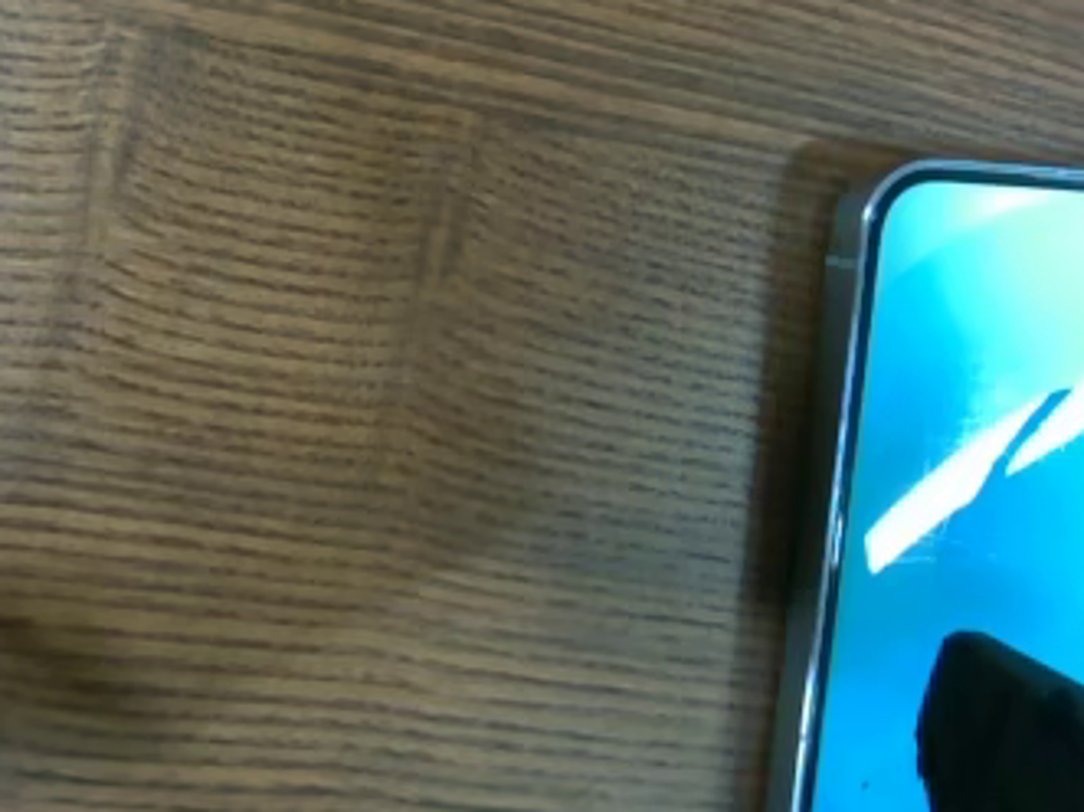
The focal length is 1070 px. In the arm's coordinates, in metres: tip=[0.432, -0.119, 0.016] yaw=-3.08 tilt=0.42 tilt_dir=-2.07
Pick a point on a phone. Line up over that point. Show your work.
Phone: at (1079, 312)
Going straight down, the gripper lands at: (357, 585)
Offset right in the picture ≈ 0.089 m
Offset up in the picture ≈ 0.031 m
Picture right, in the arm's axes = (cos(yaw), sin(yaw)) = (cos(-3.08), sin(-3.08)) = (-0.998, -0.062)
Picture up, in the arm's axes = (-sin(yaw), cos(yaw)) = (0.062, -0.998)
Move = offset right × picture right + offset up × picture up = 0.089 × (-0.998, -0.062) + 0.031 × (0.062, -0.998) = (-0.087, -0.036) m
Goal = tip + move = (0.432, -0.119) + (-0.087, -0.036) = (0.345, -0.155) m
Length of the move = √((-0.087)² + (-0.036)²) = 0.094 m
Lined up before moving (within 0.02 m)? 0.094 ≥ 0.02, so no
